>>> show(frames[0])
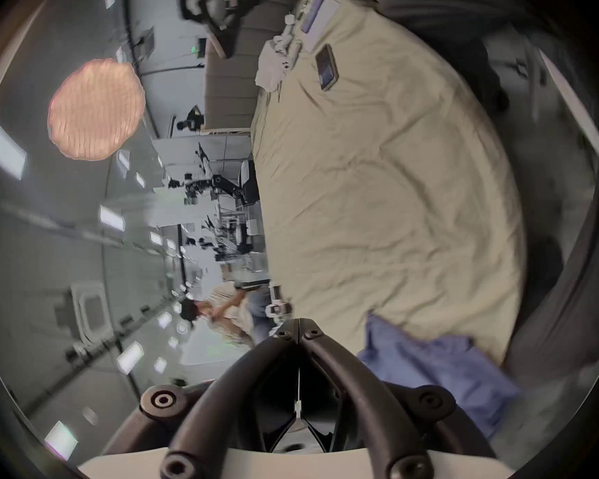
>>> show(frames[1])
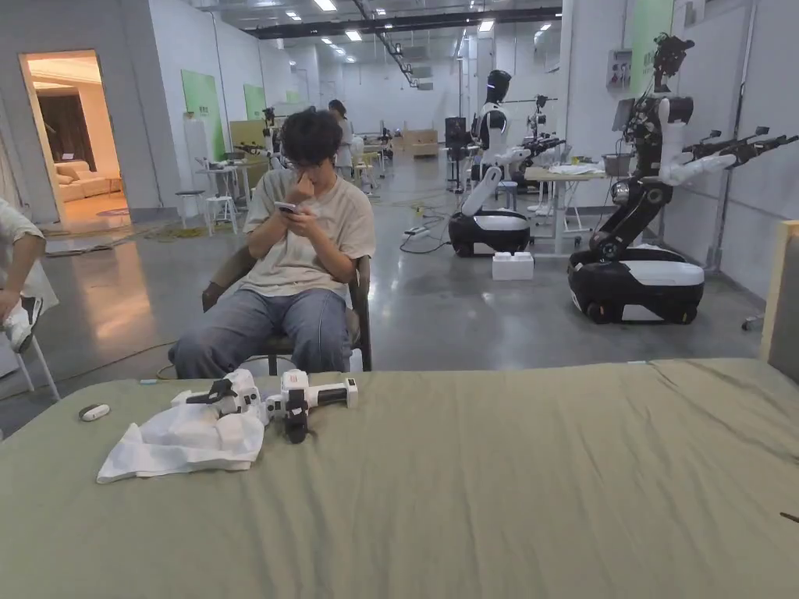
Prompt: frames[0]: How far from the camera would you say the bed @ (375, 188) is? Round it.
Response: 13 inches

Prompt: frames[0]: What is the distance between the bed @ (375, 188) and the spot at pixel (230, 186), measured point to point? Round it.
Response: 112 inches

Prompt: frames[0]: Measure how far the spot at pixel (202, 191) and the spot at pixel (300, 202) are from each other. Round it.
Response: 104 inches

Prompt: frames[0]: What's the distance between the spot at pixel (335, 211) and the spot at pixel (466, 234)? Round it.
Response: 11 inches

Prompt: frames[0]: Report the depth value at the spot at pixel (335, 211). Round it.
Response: 17 inches

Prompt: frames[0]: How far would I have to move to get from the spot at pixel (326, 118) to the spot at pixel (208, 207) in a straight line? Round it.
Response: 165 inches

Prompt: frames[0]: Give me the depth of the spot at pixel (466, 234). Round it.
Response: 7 inches

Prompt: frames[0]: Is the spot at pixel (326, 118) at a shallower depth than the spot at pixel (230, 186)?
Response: Yes

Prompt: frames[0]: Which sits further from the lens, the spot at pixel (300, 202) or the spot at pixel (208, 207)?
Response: The spot at pixel (208, 207)

